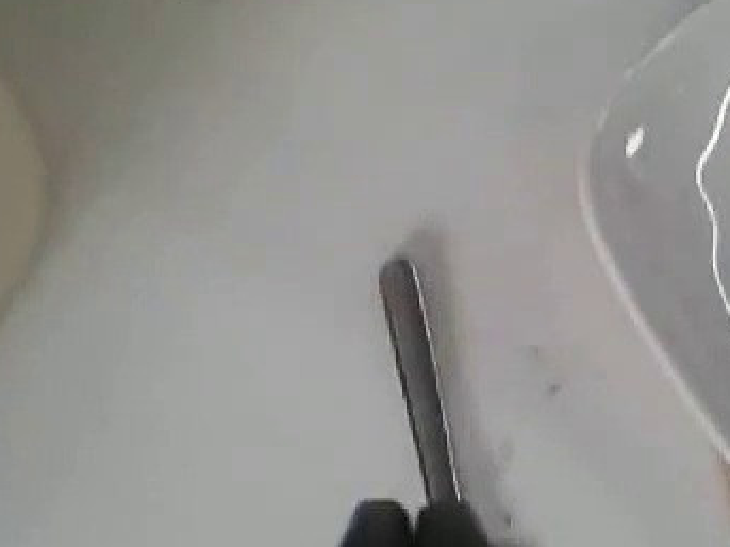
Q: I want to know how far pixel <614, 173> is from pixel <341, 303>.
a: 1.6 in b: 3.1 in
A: b
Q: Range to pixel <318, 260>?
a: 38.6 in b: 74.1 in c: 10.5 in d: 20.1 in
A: c
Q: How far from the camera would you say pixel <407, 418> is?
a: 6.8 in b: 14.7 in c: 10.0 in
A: c
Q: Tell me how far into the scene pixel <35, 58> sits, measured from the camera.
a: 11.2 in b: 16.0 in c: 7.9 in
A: a
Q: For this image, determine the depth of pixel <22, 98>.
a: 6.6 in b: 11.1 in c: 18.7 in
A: b
